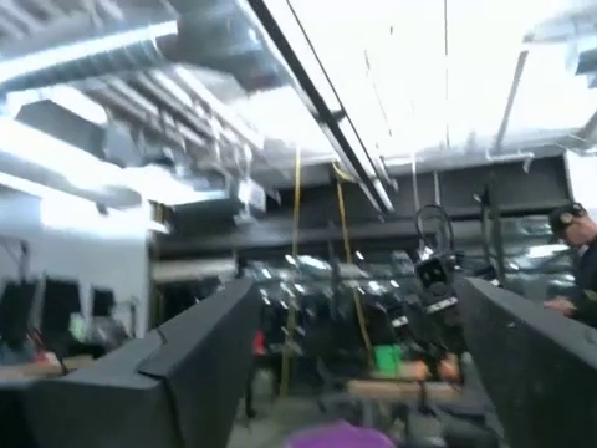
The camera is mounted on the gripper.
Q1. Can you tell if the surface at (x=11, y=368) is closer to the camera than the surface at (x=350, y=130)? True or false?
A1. false

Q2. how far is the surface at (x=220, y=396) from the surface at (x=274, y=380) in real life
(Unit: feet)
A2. 17.0 ft

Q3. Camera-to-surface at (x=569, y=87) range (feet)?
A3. 11.4 ft

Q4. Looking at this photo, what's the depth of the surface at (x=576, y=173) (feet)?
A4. 13.4 ft

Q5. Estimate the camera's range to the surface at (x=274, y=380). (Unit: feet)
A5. 16.1 ft

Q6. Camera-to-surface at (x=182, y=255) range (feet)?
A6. 18.1 ft

